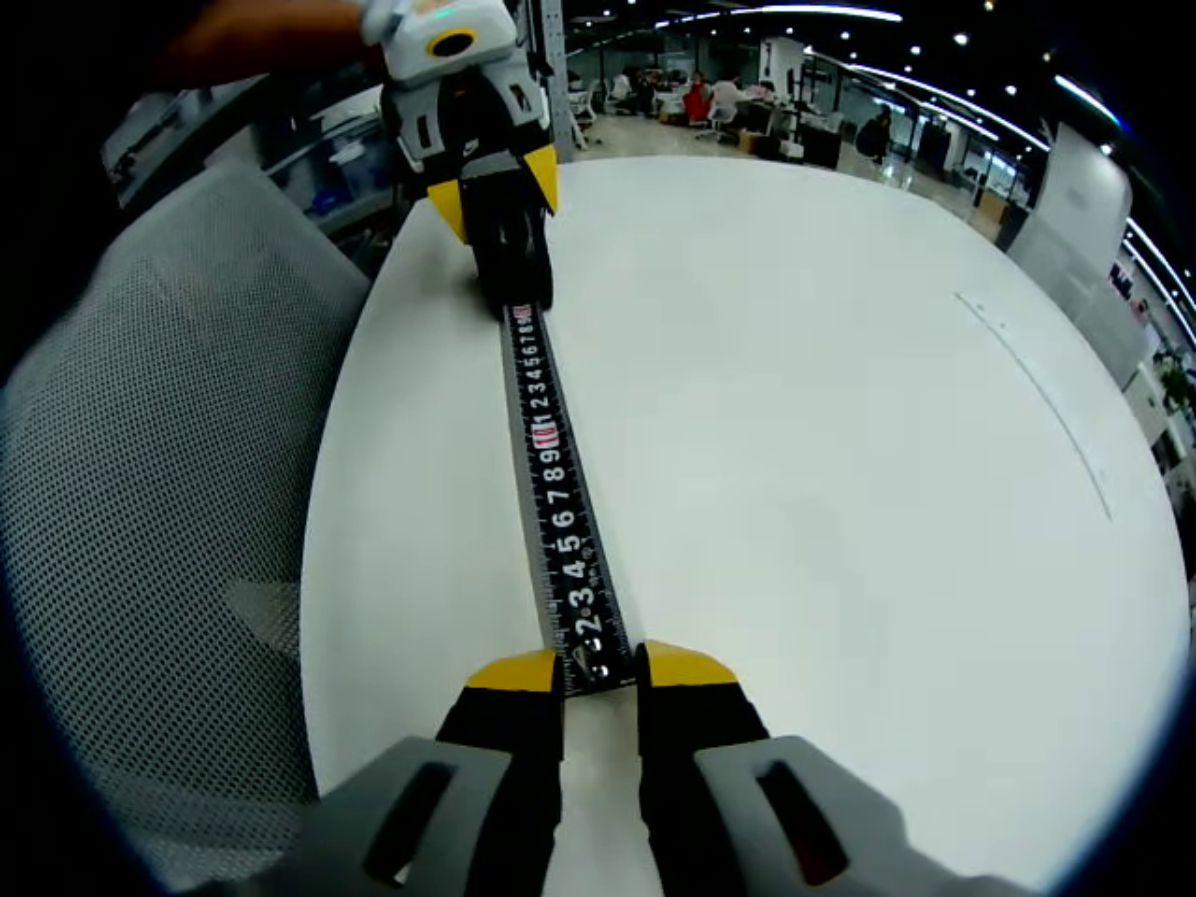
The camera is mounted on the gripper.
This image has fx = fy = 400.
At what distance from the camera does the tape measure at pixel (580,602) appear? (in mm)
123 mm.
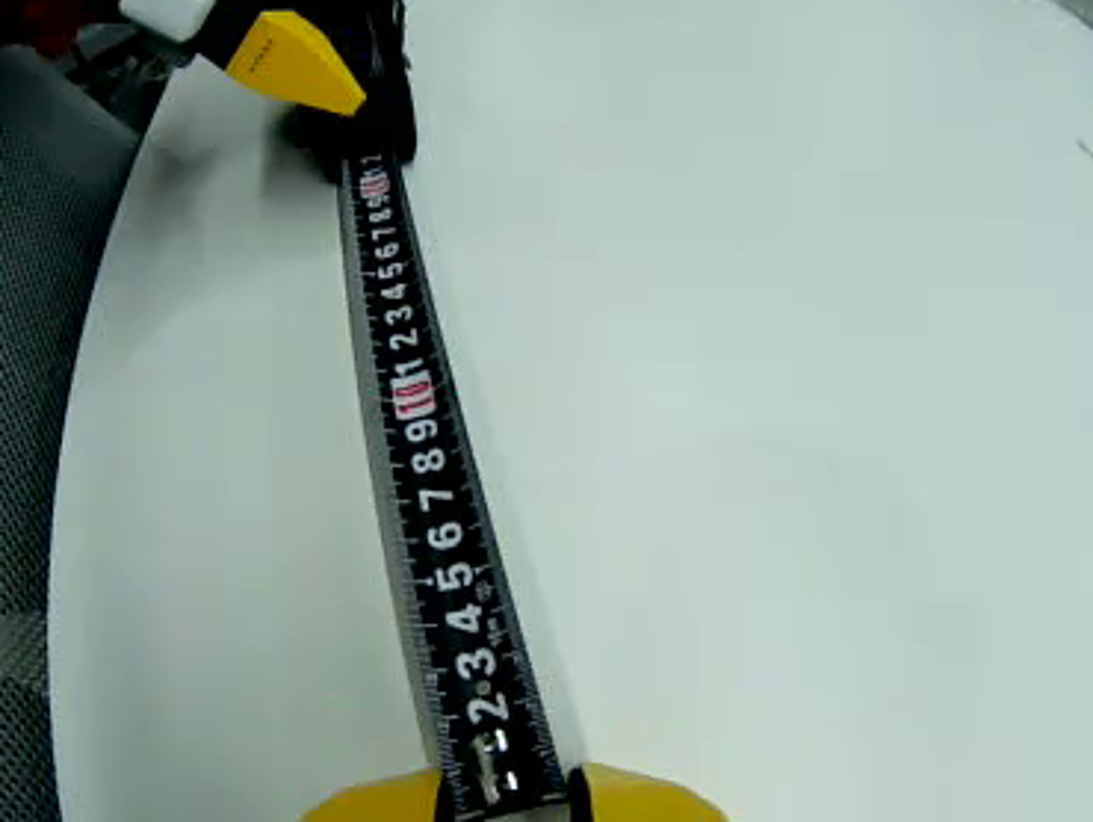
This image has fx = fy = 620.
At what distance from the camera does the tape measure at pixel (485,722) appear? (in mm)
115 mm.
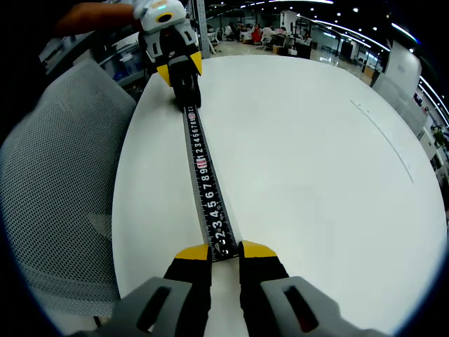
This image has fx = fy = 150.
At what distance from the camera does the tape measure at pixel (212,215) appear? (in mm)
130 mm.
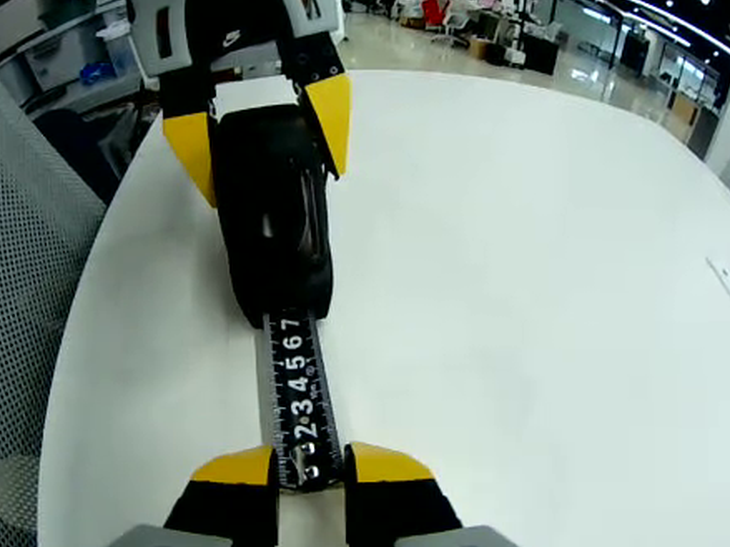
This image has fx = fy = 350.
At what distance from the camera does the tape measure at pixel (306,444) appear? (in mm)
111 mm.
